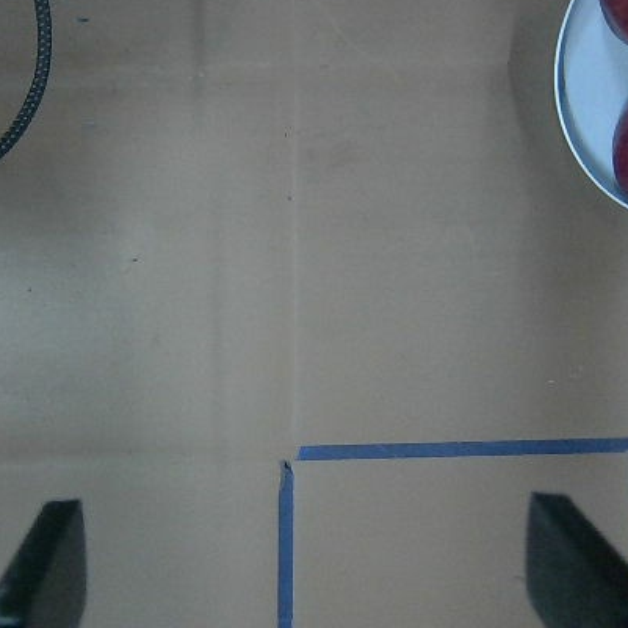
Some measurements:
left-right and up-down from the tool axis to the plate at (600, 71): 19.0 cm to the right / 13.8 cm up
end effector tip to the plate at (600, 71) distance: 35.8 cm
